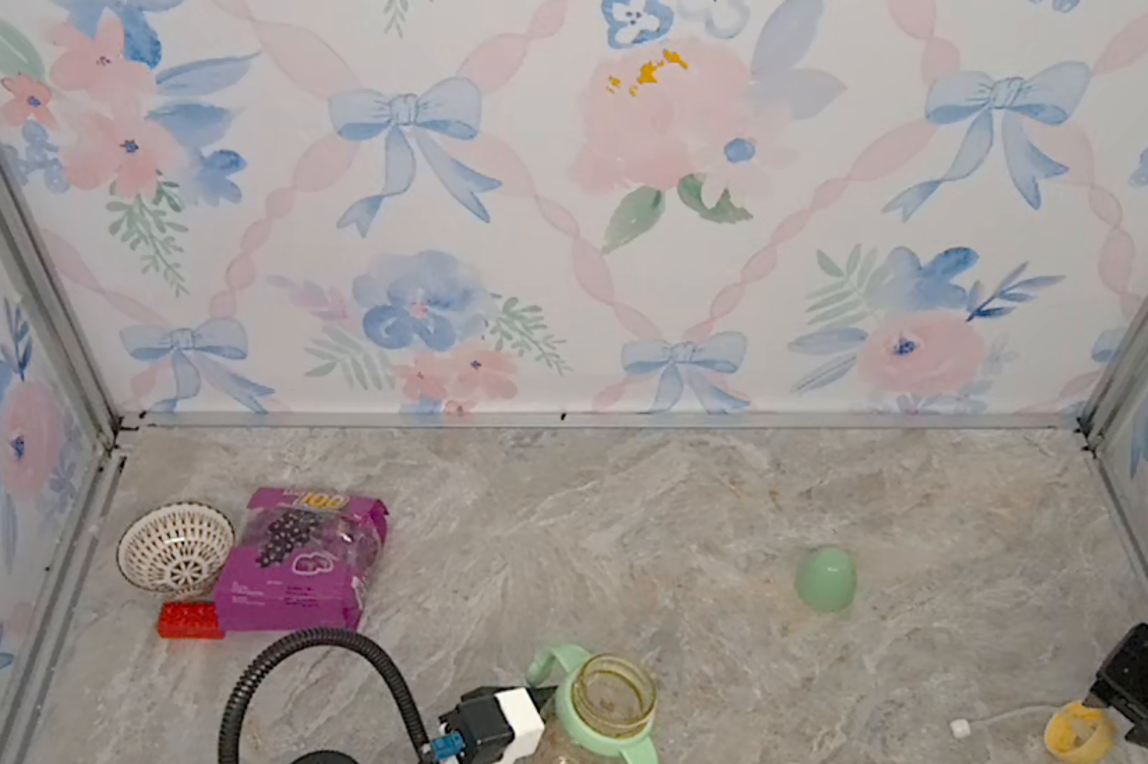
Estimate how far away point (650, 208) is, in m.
1.062
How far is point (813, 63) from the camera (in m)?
0.949
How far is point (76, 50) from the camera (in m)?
0.926
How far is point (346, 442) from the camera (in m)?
1.220
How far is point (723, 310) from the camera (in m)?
1.163
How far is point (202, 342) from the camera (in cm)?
119.1
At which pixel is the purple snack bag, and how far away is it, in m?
(300, 559), 1.019 m
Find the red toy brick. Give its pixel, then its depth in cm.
(172, 619), 103.2 cm
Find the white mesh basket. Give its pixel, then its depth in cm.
(175, 548), 109.3 cm
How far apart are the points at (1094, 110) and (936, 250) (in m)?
0.186
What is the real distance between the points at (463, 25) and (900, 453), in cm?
67.4
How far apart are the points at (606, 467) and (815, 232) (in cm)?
33.8
